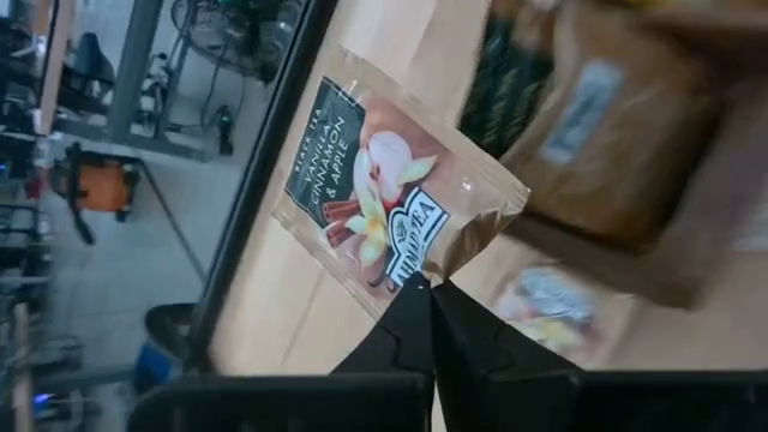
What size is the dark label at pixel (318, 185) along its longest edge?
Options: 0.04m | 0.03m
0.04m
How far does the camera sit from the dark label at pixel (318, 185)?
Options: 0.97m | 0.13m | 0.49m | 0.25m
0.13m
